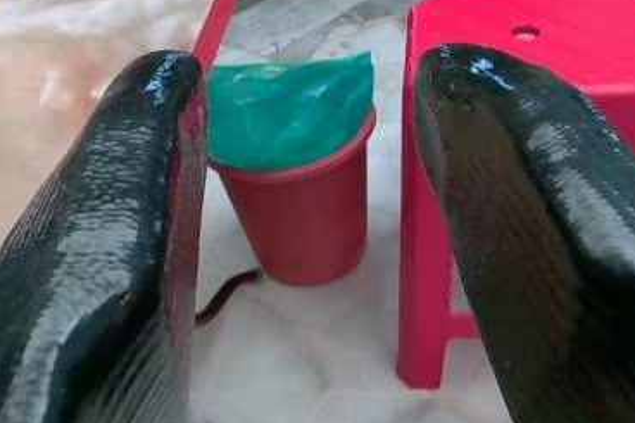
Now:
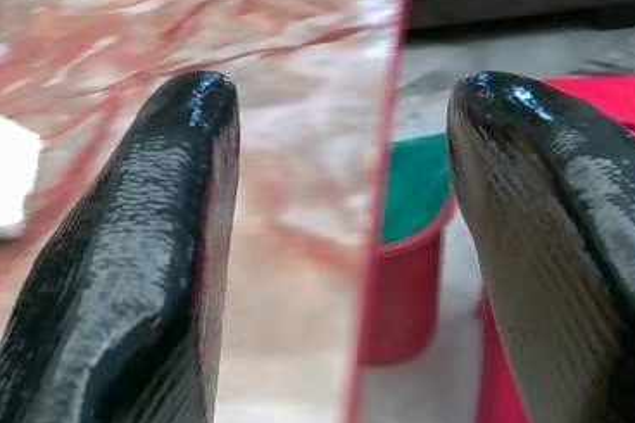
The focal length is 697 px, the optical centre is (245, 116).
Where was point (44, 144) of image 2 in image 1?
out of view
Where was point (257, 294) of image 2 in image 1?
[50, 162]
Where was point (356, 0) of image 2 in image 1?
out of view
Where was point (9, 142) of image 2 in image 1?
out of view
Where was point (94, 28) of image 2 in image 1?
out of view
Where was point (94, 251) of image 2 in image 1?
on the gripper
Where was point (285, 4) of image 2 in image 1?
out of view
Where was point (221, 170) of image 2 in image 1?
on the gripper
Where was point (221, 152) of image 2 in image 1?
on the gripper
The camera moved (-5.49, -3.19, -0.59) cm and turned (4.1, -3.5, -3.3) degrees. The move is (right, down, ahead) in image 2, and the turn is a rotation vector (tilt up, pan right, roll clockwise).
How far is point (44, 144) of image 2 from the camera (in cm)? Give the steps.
Same point in image 1: out of view, so can't triangulate
Depth ≈ 35.6 cm
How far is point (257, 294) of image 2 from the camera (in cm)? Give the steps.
Same point in image 1: (50, 162)
Lens distortion: small
With the camera's turn undone = (50, 162) rotated by (-4.1, 3.5, 3.3) degrees = (90, 201)
Shift in x = 90 − 257 = -167 px
Pixels from centre = 90 − 245 = -155 px
Depth = (focal length × move right − pixels from centre × move ahead) / shift = (697 × (-5.49) − (-155) × (-0.59)) / (-167) = (-3826.53 − 91.45) / (-167) = -3917.98 / (-167) = 23.5 cm
